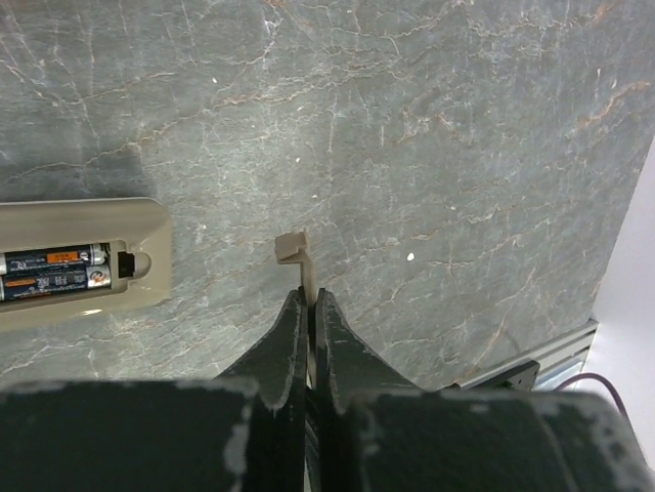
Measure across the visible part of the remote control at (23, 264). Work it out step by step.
Actual span ≈ 4.9 cm
Edge pixels: (22, 202), (26, 327)
Apparent span = sqrt((26 - 22)^2 + (327 - 202)^2) = 125 px
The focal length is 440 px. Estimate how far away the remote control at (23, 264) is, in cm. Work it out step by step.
Depth = focal length * actual span / apparent span = 440 * 4.9 / 125 = 17.2 cm
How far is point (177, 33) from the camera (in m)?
0.187
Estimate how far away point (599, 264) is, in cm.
61.8
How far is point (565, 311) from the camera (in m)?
0.598
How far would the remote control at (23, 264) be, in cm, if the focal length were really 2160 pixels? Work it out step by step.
Depth = focal length * actual span / apparent span = 2160 * 4.9 / 125 = 84.7 cm
